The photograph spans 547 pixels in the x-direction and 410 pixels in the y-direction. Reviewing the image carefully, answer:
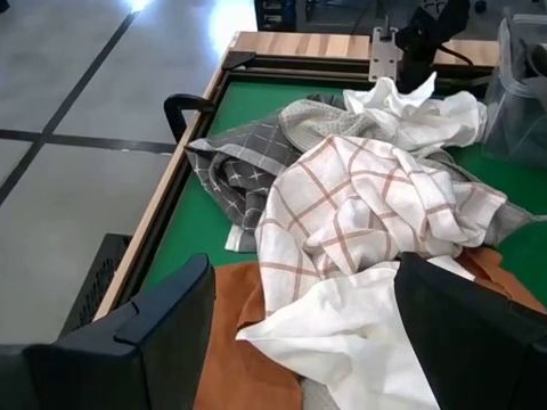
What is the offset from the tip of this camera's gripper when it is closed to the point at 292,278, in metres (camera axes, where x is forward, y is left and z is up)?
(0.317, -0.012, -0.065)

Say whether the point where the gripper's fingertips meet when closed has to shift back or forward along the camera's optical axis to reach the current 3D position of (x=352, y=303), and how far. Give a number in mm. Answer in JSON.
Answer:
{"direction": "forward", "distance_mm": 277}

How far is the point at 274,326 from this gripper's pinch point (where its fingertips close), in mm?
316

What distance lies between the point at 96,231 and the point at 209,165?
124.3cm

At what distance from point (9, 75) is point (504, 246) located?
2873mm

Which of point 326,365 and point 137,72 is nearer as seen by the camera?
point 326,365

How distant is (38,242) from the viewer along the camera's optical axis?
62.19 inches

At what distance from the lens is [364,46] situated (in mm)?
791

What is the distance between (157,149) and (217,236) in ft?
4.723

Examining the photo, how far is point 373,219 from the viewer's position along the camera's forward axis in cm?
44.1

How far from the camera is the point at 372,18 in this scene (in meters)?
2.282

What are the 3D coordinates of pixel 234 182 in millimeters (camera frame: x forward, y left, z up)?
(549, 59, 33)

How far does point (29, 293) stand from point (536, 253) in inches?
65.13

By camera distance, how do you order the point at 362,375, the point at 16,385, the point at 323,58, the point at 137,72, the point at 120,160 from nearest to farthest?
the point at 16,385 → the point at 362,375 → the point at 323,58 → the point at 120,160 → the point at 137,72

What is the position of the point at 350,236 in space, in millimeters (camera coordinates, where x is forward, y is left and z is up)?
(419, -87, -36)

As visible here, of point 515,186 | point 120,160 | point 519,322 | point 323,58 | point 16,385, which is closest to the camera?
point 16,385

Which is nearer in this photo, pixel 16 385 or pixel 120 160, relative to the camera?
pixel 16 385

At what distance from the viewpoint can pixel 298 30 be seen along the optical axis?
215.4 centimetres

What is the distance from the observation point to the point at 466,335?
7.3 cm

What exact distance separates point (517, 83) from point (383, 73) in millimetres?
271

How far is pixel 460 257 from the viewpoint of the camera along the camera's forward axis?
1.523ft

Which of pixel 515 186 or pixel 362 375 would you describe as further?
pixel 515 186

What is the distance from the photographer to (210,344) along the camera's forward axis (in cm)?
42.4

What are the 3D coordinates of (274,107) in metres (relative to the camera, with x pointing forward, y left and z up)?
(0.704, -0.001, 0.185)

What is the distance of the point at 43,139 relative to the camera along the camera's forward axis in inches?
77.29

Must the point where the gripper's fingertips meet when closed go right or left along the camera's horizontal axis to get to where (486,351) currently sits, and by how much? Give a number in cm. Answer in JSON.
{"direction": "right", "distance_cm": 3.0}

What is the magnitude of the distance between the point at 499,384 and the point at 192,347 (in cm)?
6.1
